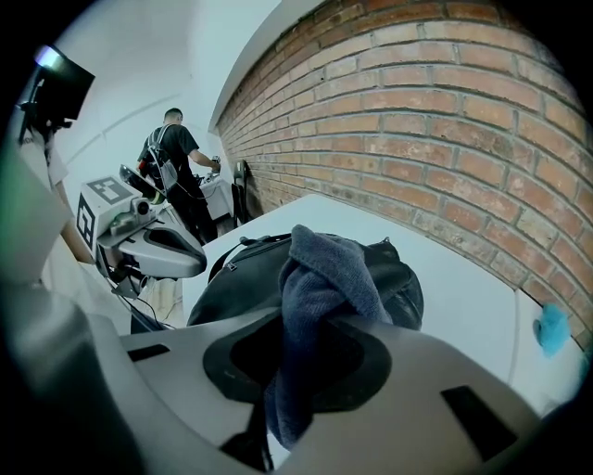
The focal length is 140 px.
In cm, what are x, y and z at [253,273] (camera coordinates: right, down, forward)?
(-7.3, 5.5, 21.6)

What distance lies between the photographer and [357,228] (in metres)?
0.39

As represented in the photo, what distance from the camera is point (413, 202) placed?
0.31 metres

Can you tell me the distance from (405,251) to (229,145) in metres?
1.95

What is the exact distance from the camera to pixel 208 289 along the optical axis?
19.5 centimetres

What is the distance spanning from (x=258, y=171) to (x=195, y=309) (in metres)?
1.13

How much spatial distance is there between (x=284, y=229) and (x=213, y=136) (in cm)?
218.5

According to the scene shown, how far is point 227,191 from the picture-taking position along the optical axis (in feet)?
5.66

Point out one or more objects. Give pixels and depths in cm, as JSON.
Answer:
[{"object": "dark blue cloth", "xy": [324, 263], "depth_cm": 10.3}]

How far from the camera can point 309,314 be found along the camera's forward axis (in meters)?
0.08

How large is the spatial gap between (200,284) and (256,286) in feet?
0.77

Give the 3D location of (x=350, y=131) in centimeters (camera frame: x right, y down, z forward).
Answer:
(15.7, -32.8, 34.9)

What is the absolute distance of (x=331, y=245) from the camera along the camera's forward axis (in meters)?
0.11

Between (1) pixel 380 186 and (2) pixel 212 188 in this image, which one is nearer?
(1) pixel 380 186

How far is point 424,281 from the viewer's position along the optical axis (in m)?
0.23

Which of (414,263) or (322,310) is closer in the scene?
(322,310)

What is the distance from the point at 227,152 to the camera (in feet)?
5.26

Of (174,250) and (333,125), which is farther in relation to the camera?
(333,125)
